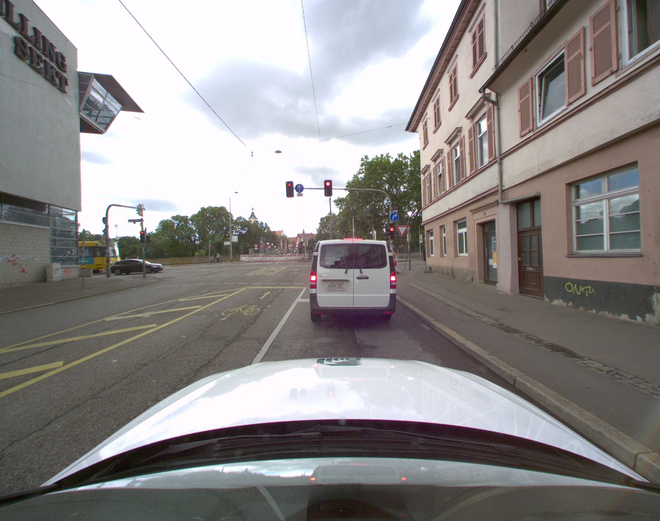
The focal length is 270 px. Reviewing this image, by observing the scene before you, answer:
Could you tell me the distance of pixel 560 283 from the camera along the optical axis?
275 inches

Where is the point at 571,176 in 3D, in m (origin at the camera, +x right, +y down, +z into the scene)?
(5.98, -2.06, 6.52)

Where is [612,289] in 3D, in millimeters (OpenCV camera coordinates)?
(5996, 604, 5625)

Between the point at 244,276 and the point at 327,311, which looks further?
the point at 244,276

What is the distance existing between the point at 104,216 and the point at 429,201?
24.3 m

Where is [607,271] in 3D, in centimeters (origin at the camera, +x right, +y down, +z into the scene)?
(601, 24, 572)

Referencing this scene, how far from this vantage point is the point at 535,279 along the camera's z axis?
824cm

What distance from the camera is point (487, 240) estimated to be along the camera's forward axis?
1089cm

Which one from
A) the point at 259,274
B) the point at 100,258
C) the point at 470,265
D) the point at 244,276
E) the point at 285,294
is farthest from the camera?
the point at 100,258

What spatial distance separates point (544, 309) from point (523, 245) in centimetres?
281

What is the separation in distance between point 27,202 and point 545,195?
24.8 m

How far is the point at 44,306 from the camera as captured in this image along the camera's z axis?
9.84 meters

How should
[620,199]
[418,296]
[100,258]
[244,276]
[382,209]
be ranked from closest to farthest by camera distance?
[620,199] < [418,296] < [244,276] < [100,258] < [382,209]

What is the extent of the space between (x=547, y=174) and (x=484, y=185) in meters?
3.30

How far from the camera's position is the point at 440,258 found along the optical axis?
16.0 m

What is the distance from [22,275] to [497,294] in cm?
2355

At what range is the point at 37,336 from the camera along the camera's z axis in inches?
215

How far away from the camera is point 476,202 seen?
1106 centimetres

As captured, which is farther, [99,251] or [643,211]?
[99,251]

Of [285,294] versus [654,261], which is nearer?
[654,261]

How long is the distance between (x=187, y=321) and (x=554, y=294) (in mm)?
9418

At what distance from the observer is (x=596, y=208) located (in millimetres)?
6076

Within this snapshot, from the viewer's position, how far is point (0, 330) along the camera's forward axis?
6.17 m
